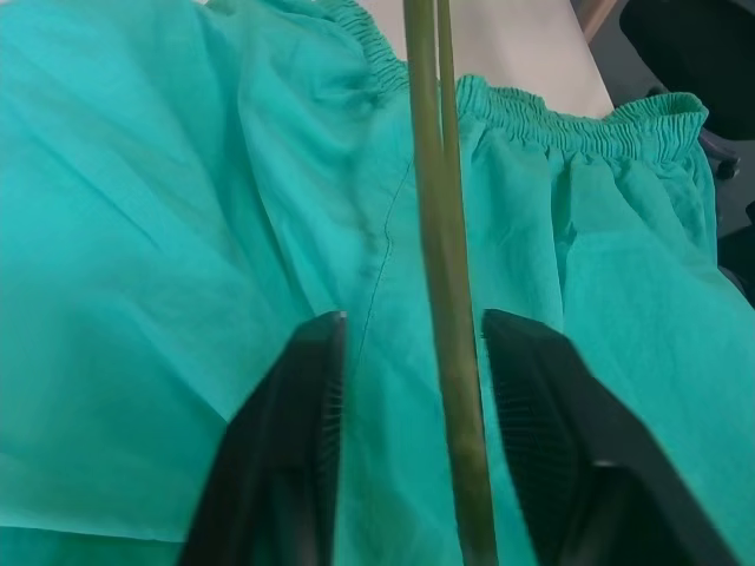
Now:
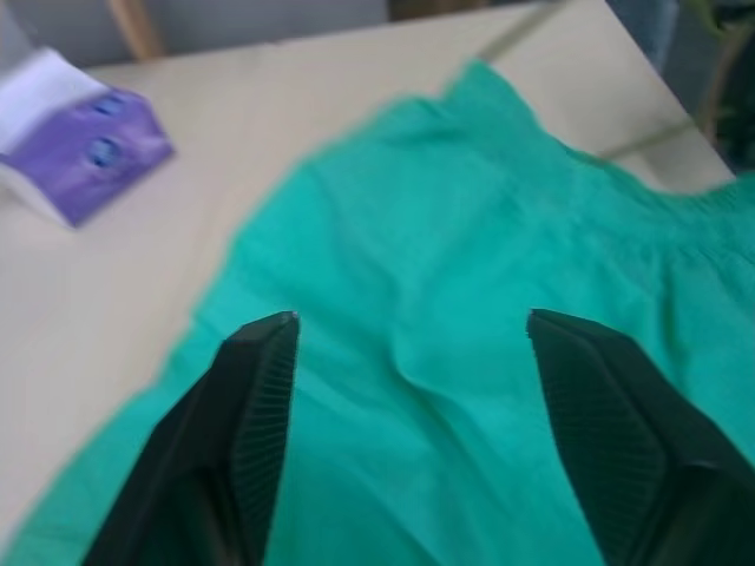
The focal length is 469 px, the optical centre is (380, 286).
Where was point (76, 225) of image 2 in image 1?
out of view
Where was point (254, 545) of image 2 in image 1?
on the gripper
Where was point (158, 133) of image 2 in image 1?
out of view
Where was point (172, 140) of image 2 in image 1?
out of view
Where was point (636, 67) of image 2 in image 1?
out of view
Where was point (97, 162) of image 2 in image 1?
out of view
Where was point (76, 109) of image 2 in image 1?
out of view
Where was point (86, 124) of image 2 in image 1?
out of view
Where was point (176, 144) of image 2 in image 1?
out of view
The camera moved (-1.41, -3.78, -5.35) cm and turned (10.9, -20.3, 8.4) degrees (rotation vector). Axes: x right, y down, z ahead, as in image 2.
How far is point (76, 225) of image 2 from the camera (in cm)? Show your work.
Same point in image 1: out of view, so can't triangulate
Depth by eye ≈ 39.9 cm
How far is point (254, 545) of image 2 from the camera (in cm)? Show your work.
Same point in image 1: it moves with the camera, so can't triangulate
Depth by eye ≈ 6.8 cm
